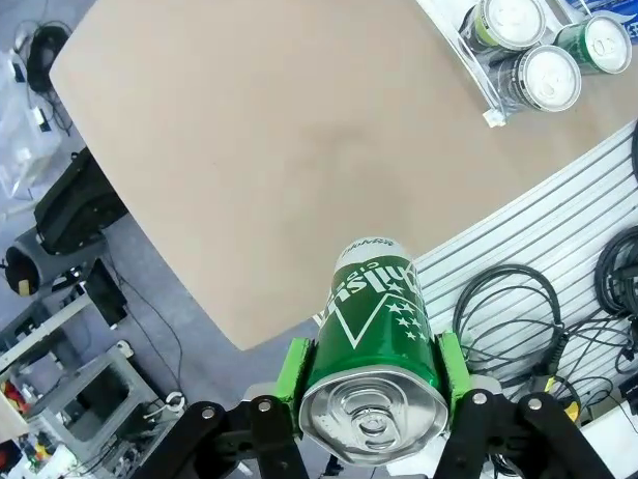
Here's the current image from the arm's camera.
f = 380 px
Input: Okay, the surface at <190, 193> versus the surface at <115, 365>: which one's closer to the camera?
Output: The surface at <190, 193> sits closer.
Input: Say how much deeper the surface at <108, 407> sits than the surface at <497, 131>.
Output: Just about 1440 millimetres.
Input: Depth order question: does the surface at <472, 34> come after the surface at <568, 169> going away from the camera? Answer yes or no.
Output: no
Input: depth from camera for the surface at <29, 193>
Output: Somewhere near 1748 millimetres.
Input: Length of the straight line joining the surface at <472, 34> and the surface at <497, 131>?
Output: They're about 140 millimetres apart.
